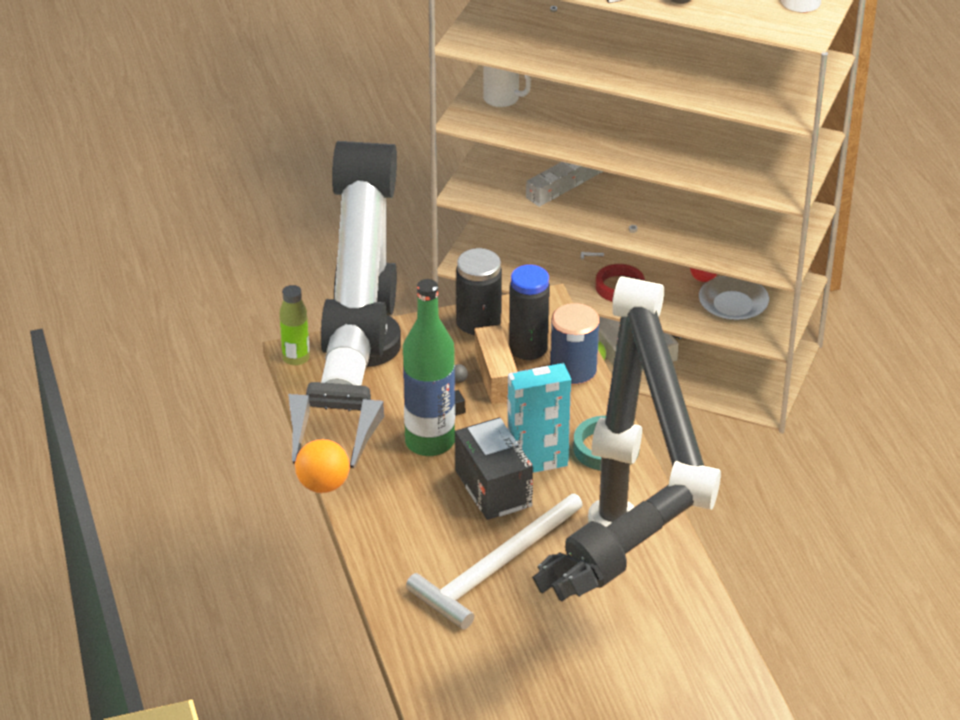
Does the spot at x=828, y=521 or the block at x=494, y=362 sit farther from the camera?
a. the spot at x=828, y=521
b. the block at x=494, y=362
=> a
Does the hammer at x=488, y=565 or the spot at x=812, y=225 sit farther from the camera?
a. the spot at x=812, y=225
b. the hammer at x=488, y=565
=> a
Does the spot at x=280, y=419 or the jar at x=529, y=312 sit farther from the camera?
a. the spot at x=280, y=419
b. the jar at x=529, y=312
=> a
